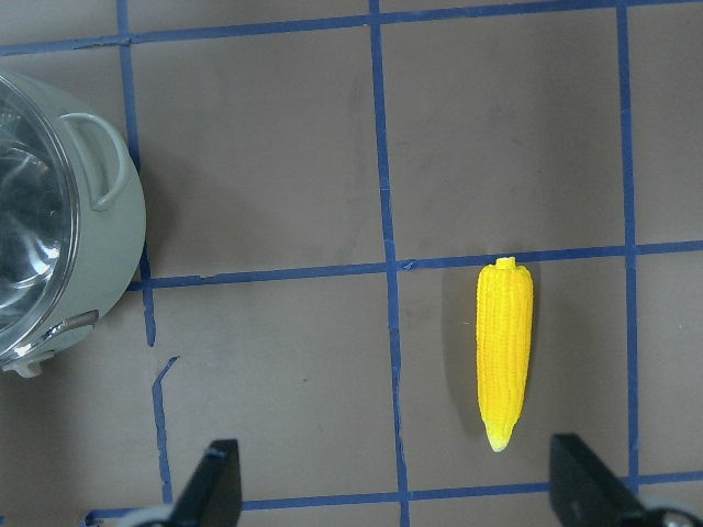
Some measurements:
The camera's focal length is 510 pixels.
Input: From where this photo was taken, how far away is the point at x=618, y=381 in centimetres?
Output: approximately 51.1 cm
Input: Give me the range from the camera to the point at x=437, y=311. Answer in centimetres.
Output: approximately 50.7 cm
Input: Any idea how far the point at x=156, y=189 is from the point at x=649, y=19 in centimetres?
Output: approximately 50.1 cm
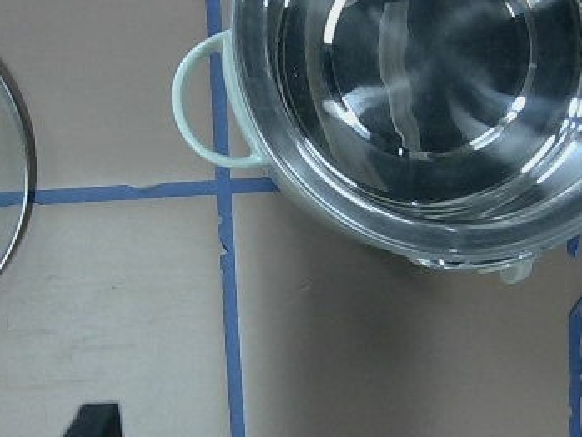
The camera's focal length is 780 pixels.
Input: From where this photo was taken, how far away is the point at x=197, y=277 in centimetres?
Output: approximately 53.1 cm
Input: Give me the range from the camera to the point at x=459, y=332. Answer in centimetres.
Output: approximately 54.2 cm
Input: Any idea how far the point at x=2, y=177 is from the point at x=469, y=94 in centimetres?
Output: approximately 30.7 cm
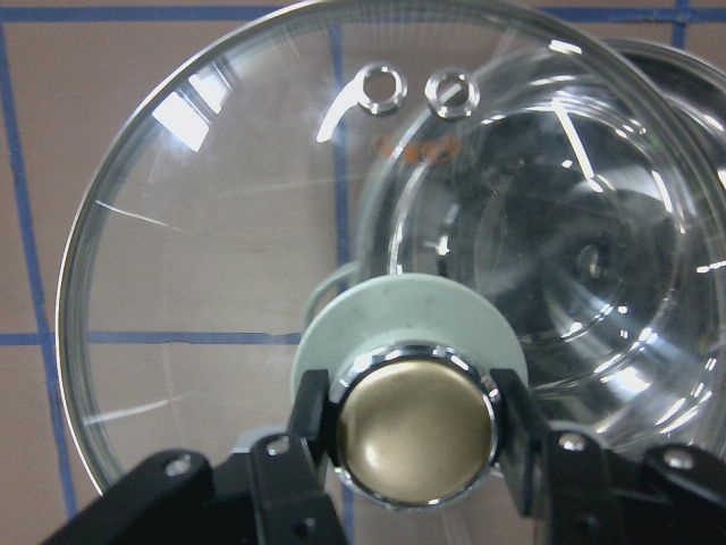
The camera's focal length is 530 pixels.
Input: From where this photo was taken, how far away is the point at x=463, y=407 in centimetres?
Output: approximately 12.8 cm
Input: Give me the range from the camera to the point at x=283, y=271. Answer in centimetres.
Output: approximately 41.5 cm
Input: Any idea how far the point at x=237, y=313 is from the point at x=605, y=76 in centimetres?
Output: approximately 31.3 cm
